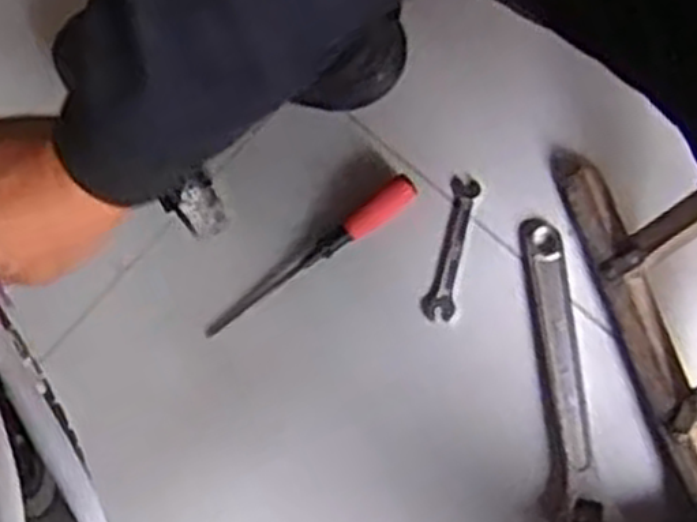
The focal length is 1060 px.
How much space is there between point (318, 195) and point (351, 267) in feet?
0.212

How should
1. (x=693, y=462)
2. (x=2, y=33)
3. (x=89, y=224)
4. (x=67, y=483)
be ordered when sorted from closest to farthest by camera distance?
(x=89, y=224) < (x=67, y=483) < (x=693, y=462) < (x=2, y=33)

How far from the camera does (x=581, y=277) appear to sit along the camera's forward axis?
863 mm

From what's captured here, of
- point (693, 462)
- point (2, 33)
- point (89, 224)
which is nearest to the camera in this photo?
point (89, 224)

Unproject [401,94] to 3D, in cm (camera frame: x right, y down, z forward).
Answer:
(4.3, -13.4, 86.1)

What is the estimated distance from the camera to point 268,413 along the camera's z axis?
0.848 meters

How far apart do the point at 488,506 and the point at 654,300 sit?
207 millimetres

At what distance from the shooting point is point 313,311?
863 millimetres

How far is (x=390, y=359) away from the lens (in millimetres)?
863

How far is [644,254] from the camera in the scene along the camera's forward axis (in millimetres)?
827

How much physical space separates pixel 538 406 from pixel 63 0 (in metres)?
0.516

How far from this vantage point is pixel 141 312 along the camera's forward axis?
0.840 meters

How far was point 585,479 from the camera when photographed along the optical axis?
832 mm

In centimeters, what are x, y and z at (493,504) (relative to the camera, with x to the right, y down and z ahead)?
(11.3, 19.1, 83.8)

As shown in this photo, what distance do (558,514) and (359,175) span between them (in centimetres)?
31.0

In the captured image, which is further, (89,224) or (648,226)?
(648,226)

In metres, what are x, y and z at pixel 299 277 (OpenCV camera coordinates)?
(-0.040, 0.014, 0.863)

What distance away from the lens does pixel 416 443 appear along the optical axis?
85.3 cm

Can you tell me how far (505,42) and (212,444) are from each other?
39.5 centimetres

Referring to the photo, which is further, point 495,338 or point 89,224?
point 495,338

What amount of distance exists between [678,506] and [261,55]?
0.543 meters

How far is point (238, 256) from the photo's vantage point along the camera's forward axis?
2.810 feet

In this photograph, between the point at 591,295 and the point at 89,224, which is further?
the point at 591,295
